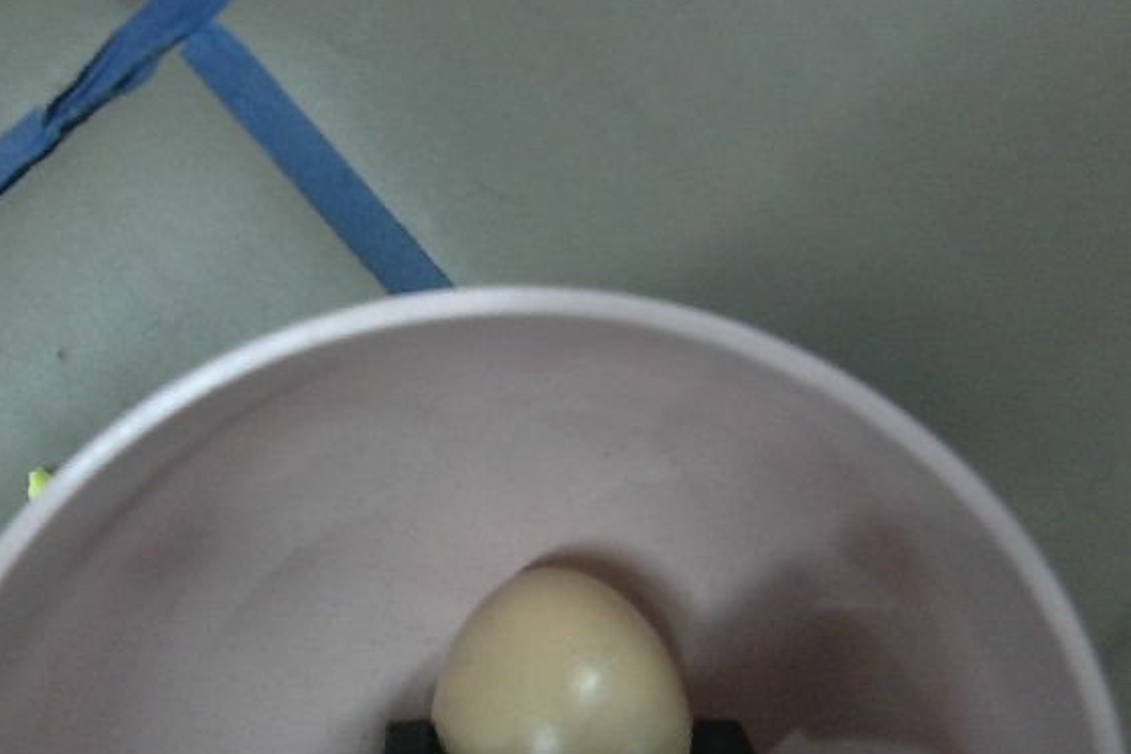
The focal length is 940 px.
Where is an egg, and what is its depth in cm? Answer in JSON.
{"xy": [560, 714], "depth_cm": 13.9}
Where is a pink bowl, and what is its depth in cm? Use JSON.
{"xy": [169, 669], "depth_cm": 15.5}
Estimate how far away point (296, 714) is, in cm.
16.9
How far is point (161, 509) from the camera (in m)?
0.128
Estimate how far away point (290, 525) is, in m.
0.156
